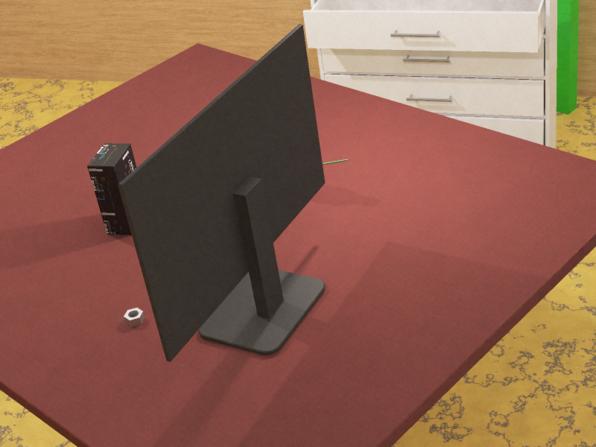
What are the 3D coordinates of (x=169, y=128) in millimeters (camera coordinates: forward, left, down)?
(2551, 320, -236)

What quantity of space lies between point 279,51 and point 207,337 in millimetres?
529

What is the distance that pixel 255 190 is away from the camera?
174.9 cm

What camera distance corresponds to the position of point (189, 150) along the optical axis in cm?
160.0

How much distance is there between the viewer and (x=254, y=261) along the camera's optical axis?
1804 mm

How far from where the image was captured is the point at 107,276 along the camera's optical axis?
6.787 feet

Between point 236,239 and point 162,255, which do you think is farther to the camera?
point 236,239

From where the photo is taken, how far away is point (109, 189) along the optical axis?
2.119m

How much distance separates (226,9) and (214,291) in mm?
2949

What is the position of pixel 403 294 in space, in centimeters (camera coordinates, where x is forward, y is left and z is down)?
(189.5, -19.5, 13.1)

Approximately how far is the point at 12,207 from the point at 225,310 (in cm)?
69.9

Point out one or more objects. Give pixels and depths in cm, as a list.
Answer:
- monitor (231, 209): 174.0 cm

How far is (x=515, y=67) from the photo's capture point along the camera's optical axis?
3412 millimetres

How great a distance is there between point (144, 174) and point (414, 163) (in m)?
0.900

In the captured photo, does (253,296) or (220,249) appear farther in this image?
(253,296)

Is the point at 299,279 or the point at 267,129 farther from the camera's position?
the point at 299,279

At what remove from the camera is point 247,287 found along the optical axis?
1960mm

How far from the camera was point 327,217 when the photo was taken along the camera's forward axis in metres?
2.134
